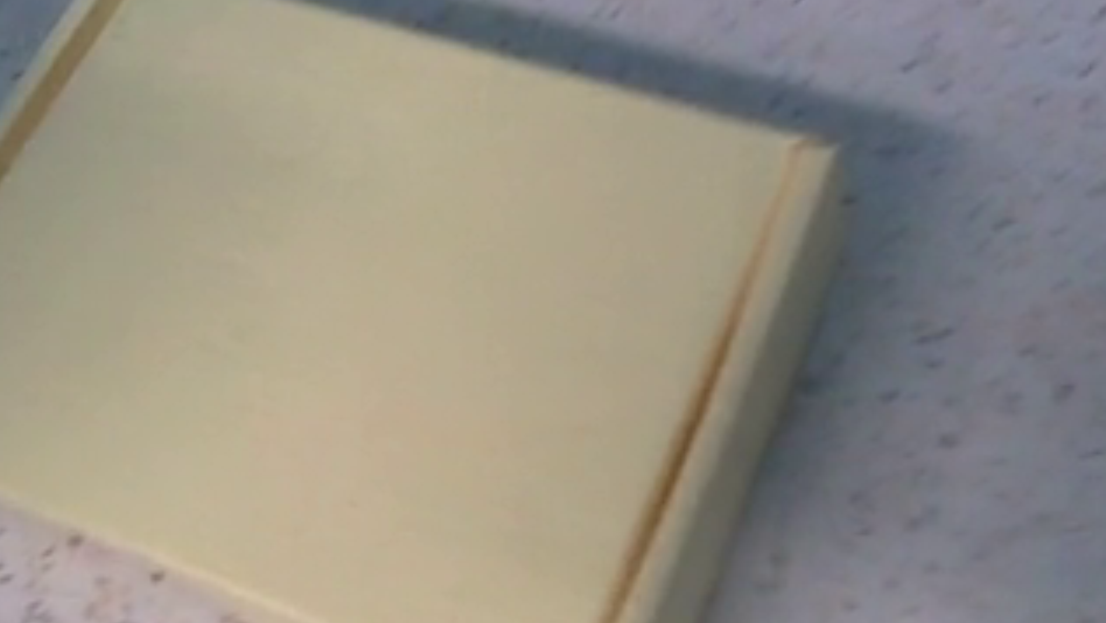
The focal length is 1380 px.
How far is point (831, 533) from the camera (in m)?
0.247
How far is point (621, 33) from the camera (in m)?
0.298
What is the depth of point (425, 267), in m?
0.232
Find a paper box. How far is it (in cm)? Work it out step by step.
Position in the image: (334, 337)
Opposite edges: (230, 599), (446, 41)
Size in pixels = √((446 - 230)² + (599 - 41)²) = 598 px
Physical size ≈ 10.3 cm
Depth = focal length × physical size / size in pixels = 1380 × 10.3 / 598 = 23.8 cm
